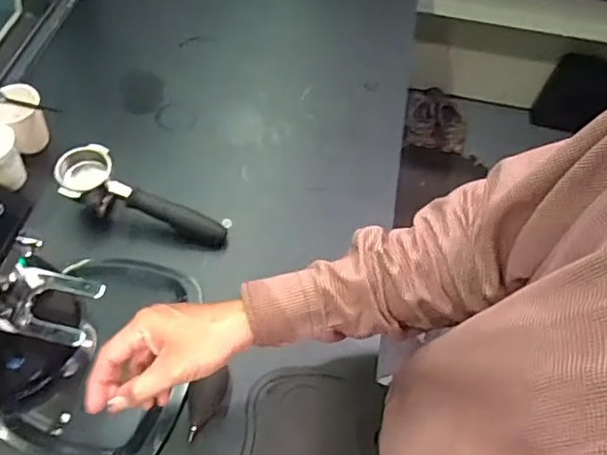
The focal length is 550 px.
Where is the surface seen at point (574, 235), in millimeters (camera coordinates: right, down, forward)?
(167, 5, 355)

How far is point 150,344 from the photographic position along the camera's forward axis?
1.507ft

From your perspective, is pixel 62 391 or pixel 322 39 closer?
pixel 62 391

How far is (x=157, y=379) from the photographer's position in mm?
447

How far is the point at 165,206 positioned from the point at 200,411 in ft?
0.852

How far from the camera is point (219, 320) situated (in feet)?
1.497

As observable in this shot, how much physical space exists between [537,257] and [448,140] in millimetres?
1795

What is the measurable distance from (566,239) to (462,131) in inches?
71.55

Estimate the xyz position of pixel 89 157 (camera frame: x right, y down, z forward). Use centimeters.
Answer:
(-27.4, -9.0, 68.4)

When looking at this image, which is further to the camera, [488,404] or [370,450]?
[370,450]

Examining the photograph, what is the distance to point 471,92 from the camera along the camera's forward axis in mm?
2276

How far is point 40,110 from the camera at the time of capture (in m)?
0.721

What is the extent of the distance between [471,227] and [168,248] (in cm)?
41.0

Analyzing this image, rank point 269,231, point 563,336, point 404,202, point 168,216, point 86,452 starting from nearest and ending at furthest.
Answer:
point 563,336 → point 86,452 → point 168,216 → point 269,231 → point 404,202

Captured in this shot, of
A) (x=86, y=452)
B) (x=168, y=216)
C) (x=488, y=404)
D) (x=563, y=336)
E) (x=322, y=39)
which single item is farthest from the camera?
(x=322, y=39)

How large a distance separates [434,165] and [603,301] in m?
1.910

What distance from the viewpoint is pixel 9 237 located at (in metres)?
0.432

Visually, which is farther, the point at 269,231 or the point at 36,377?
the point at 269,231

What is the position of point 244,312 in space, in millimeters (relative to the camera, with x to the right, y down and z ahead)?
(-50, 71, 461)

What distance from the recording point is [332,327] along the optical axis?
0.489m

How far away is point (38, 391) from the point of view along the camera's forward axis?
598 millimetres

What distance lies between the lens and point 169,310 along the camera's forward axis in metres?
0.472

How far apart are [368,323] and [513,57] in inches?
75.38
